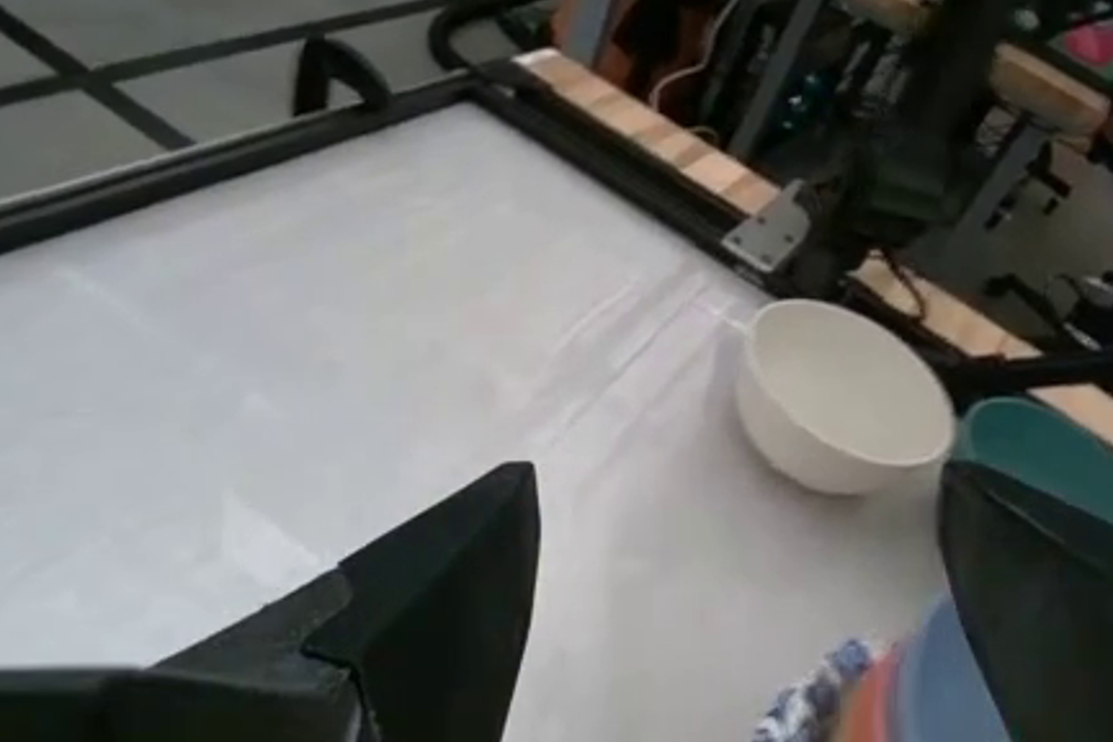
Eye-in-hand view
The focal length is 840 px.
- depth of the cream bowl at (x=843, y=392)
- approximately 61.8 centimetres
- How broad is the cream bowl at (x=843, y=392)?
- approximately 15.2 centimetres
